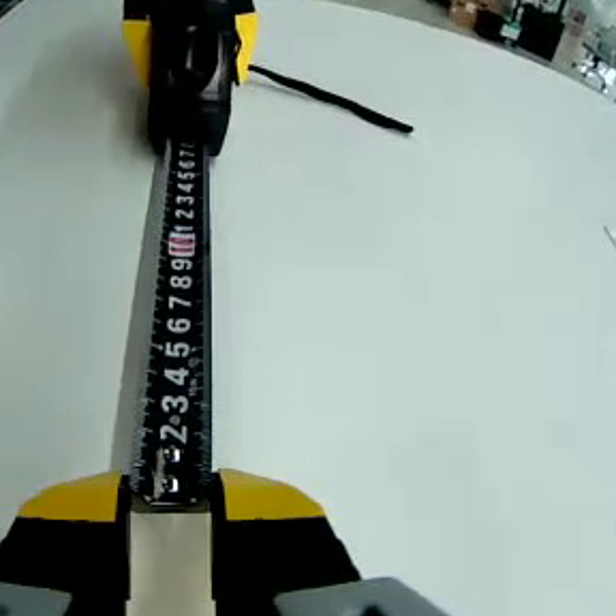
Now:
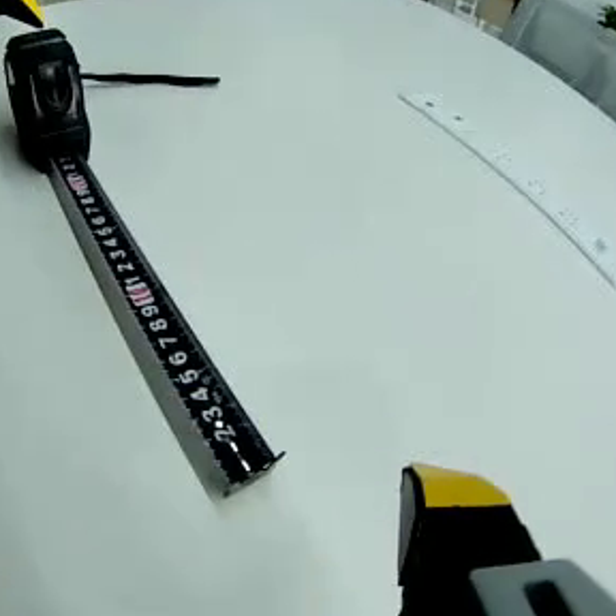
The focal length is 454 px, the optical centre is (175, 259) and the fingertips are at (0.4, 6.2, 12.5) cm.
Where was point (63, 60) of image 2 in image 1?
[216, 24]
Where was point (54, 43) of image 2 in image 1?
[213, 2]
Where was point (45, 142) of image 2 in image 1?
[169, 115]
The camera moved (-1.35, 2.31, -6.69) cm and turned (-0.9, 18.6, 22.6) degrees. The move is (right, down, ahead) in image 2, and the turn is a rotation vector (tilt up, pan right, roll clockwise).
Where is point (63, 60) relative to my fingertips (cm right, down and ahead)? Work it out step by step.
Match in image 1: (216, 24)
Lens distortion: too large to triangulate
Depth by eye ~ 26.3 cm
Right of the camera ~ -7.1 cm
Down from the camera ~ -12.7 cm
Offset = (right, down, depth) - fingertips = (-7.1, -12.7, 26.3) - (0.4, 6.2, 12.5) = (-7.5, -18.9, 13.8) cm
Is that point where the fingertips would close? no
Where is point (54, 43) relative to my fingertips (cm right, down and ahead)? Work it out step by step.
Match in image 1: (213, 2)
Lens distortion: too large to triangulate
Depth by eye ~ 26.2 cm
Right of the camera ~ -7.8 cm
Down from the camera ~ -13.9 cm
Offset = (right, down, depth) - fingertips = (-7.8, -13.9, 26.2) - (0.4, 6.2, 12.5) = (-8.2, -20.1, 13.7) cm
Is that point where the fingertips would close? no
